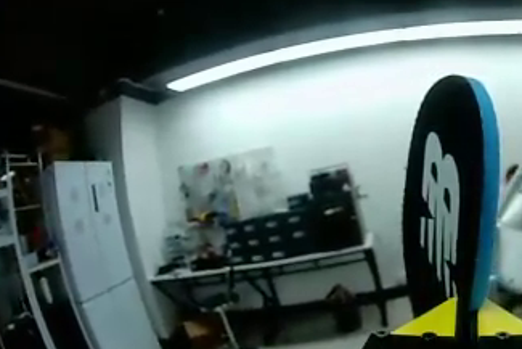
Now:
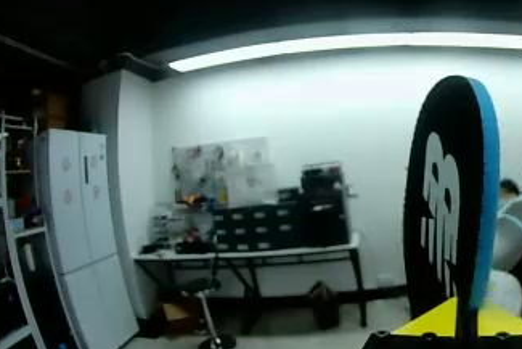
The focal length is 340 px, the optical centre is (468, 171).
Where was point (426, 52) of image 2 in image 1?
[423, 45]
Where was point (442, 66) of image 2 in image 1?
[441, 58]
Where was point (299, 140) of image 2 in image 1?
[304, 146]
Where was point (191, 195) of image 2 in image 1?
[202, 212]
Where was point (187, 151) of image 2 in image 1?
[194, 169]
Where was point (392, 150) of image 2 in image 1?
[397, 148]
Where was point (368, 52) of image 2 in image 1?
[365, 51]
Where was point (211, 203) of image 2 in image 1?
[222, 218]
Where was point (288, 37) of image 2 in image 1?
[283, 45]
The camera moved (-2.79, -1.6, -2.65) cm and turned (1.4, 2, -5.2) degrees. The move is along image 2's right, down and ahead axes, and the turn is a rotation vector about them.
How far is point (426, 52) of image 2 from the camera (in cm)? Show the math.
Same point in image 1: (423, 45)
Lens distortion: too large to triangulate
Depth by eye ~ 328.2 cm
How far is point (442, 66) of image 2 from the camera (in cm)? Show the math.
Same point in image 1: (441, 58)
Lens distortion: small
Corrected for the turn = (441, 58) rotated by (-1.4, -2, 5.2) degrees = (439, 64)
Parallax in x = 439 - 442 = -3 px, too small to triangulate
Depth by eye ~ 332.0 cm
